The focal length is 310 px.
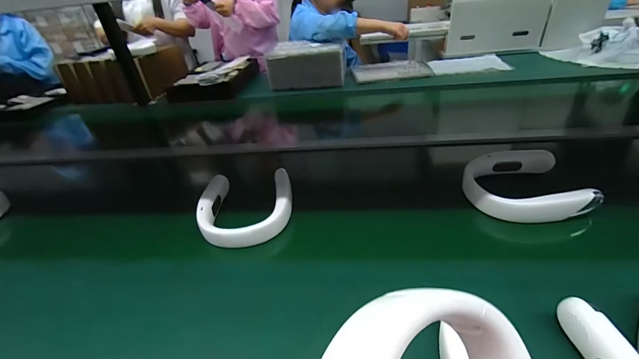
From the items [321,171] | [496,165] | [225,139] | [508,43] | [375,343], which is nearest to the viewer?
[375,343]

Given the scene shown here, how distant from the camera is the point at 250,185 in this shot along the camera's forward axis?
2220 mm

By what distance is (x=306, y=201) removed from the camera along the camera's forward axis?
2.209m

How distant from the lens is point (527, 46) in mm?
1420

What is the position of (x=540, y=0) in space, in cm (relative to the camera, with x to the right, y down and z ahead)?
(96.5, -78.2, 133.6)

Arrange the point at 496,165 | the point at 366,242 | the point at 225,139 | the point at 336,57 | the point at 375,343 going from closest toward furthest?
1. the point at 375,343
2. the point at 366,242
3. the point at 496,165
4. the point at 336,57
5. the point at 225,139

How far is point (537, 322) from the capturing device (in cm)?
39.3

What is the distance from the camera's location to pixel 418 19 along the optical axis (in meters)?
2.365

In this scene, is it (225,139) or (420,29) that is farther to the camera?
(225,139)

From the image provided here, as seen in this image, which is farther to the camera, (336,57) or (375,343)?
(336,57)

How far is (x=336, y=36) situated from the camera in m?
1.319

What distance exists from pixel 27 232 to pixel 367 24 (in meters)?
1.360

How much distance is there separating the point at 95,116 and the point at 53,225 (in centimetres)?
70.5

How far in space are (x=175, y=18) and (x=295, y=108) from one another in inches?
37.59

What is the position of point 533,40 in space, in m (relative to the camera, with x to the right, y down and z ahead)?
(0.983, -0.638, 1.404)

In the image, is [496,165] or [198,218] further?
[496,165]

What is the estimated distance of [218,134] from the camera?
201.1 cm

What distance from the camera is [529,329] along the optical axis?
15.62 inches

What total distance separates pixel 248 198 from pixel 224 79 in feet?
3.596

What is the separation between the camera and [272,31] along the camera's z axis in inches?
65.71

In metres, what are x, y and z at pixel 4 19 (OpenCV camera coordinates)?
(-1.790, -0.908, 1.738)

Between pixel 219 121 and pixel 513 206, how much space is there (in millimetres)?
1300

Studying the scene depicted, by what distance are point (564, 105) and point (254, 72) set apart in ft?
5.093
